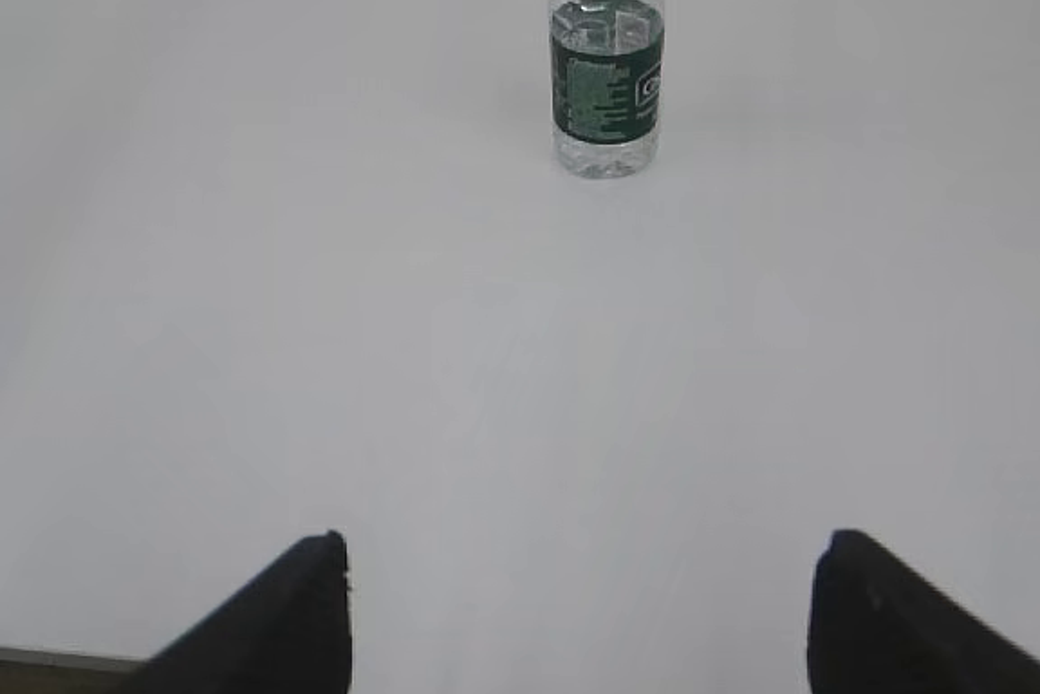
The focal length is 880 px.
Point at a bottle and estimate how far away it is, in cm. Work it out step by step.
Location: (607, 24)
Endpoints: (553, 76), (659, 76)
Apparent size = 659 - 553 = 106 px
Actual size: about 5.6 cm
Depth = focal length * actual size / apparent size = 880 * 5.6 / 106 = 46.5 cm
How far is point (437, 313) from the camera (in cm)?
44.7
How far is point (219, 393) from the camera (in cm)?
41.5
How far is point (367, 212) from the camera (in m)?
0.493
